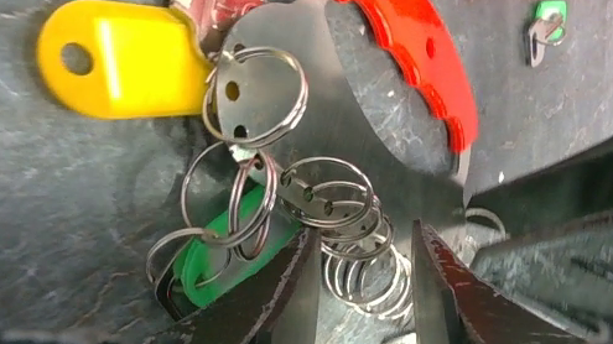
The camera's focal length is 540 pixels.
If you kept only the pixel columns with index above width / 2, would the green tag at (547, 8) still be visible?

yes

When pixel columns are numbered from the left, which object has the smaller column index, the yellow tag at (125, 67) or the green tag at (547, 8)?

the yellow tag

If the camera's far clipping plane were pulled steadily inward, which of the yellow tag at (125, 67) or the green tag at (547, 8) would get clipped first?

the green tag

